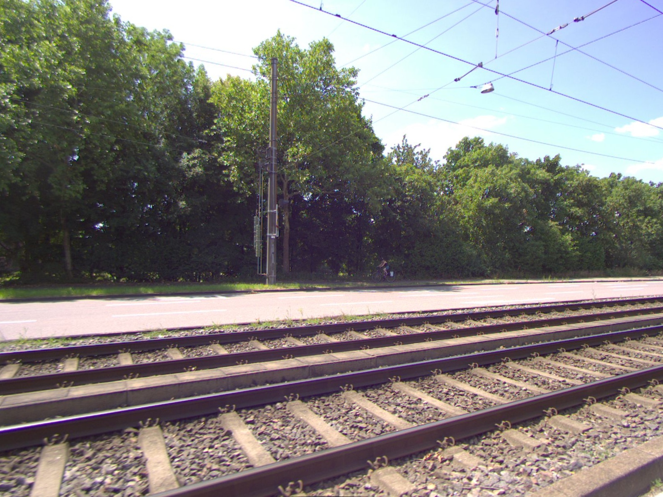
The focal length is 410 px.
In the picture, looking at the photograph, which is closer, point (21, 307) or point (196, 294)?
point (21, 307)

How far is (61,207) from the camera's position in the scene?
21.9 meters

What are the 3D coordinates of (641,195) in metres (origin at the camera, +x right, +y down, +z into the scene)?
(31.39, -5.16, 41.34)

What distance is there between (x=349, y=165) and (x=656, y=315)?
52.3ft

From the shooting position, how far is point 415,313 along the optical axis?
359 inches

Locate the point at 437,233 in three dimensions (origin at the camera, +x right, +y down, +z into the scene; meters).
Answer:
(8.14, -1.08, 31.42)

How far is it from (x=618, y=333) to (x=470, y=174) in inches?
1219

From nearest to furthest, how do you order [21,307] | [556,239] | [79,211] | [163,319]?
[163,319] < [21,307] < [79,211] < [556,239]

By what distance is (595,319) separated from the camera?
831cm

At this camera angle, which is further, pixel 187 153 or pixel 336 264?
pixel 336 264

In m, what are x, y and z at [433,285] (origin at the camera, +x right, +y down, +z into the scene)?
(5.34, 1.86, 21.40)

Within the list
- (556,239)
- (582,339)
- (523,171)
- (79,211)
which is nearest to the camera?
(582,339)

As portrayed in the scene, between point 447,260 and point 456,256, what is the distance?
77 centimetres

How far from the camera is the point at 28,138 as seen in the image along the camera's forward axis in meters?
17.8

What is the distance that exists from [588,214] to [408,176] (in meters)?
21.2

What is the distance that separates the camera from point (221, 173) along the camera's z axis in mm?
24361

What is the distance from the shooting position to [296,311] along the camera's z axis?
33.8ft

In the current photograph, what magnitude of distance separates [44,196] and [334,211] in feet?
56.3

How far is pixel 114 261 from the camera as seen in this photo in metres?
23.2

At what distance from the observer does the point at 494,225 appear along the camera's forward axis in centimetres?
3588

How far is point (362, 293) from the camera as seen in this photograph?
51.8ft

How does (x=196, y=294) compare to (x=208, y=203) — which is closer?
(x=196, y=294)

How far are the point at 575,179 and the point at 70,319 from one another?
42.3 m
